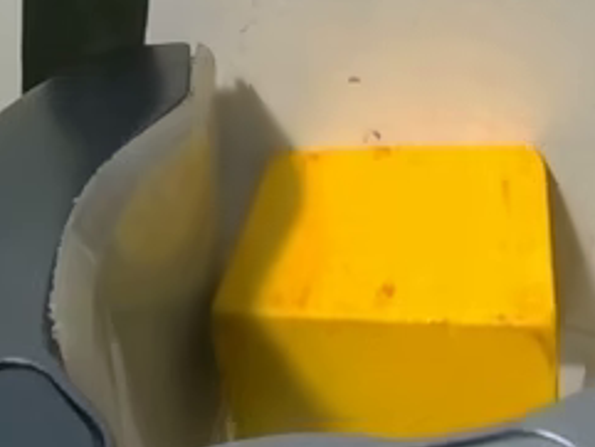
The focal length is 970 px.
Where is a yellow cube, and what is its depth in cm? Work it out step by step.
Pixel: (388, 287)
Endpoints: (217, 297), (550, 288)
Size in the image = sqrt((550 - 217)^2 + (297 - 288)^2) = 333 px
Physical size: about 3.9 cm
Depth = focal length * physical size / size in the image = 970 * 3.9 / 333 = 11.4 cm
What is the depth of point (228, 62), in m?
0.145
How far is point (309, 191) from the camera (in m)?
0.138
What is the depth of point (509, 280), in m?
0.113
